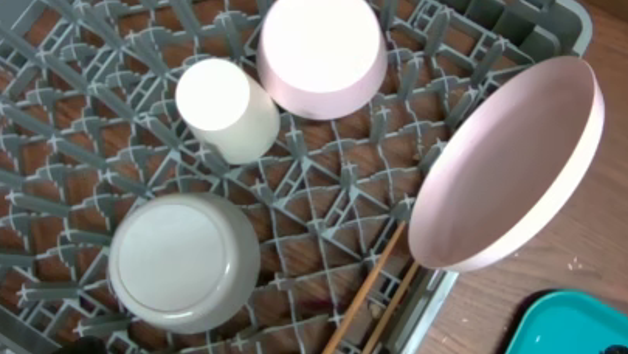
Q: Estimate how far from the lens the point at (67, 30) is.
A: 0.519 meters
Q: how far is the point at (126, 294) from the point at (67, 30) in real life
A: 0.288 meters
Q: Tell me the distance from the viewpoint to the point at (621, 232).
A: 0.466 meters
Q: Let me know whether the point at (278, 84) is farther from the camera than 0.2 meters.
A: Yes
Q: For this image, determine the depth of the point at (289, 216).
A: 0.472 meters
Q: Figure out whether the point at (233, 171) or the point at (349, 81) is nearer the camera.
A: The point at (349, 81)
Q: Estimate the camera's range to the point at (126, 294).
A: 0.382 meters
